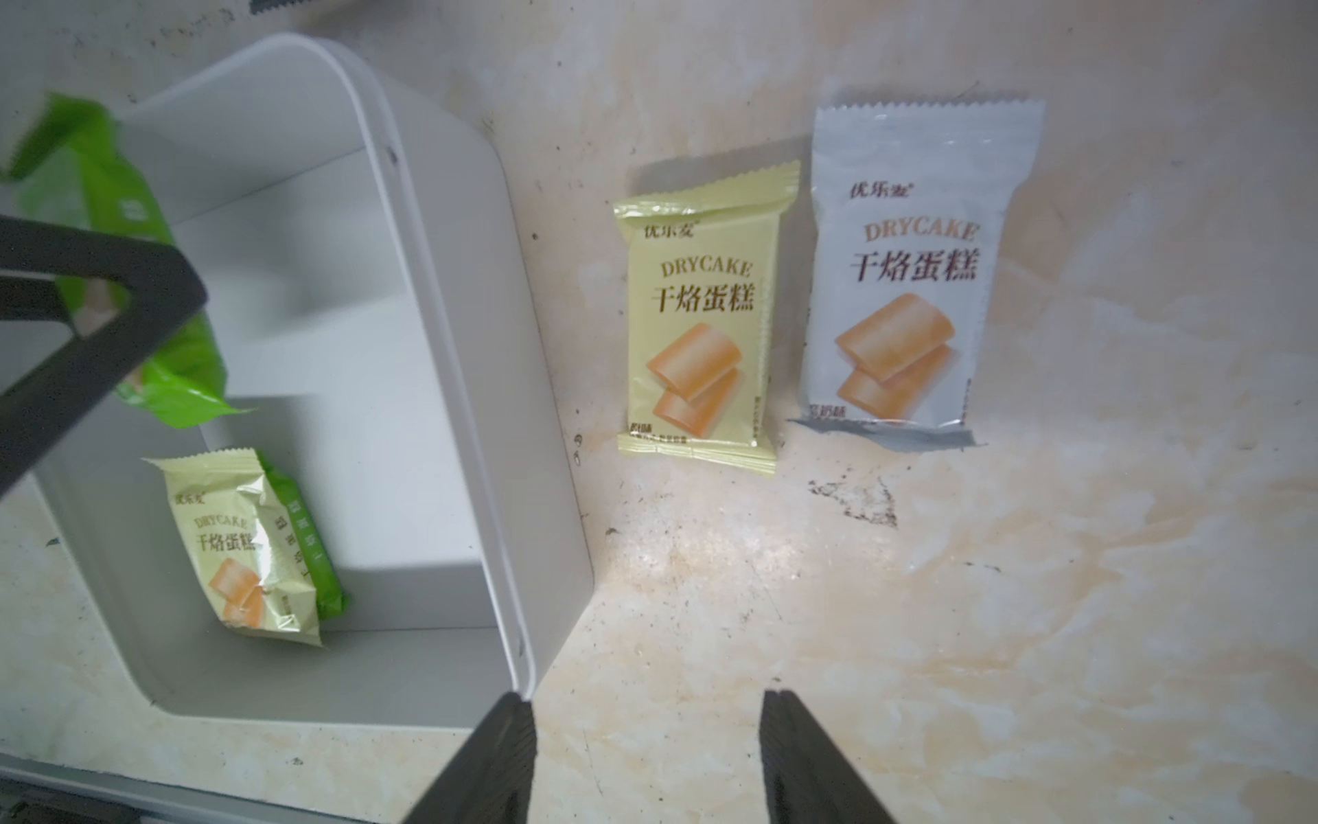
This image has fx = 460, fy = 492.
1. What's the end-to-end length of the yellow packet seen at (x=235, y=548) in cm? Reply in plain English.
The overall length of the yellow packet seen at (x=235, y=548) works out to 8 centimetres.
2. In the real world, how wide is the yellow packet seen at (x=235, y=548) in cm? Reply in plain English.
The physical width of the yellow packet seen at (x=235, y=548) comes out to 4 centimetres.
3. Depth estimate for the yellow packet seen at (x=235, y=548), please. Report lengths in cm. Reply in plain English.
The camera is separated from the yellow packet seen at (x=235, y=548) by 19 centimetres.
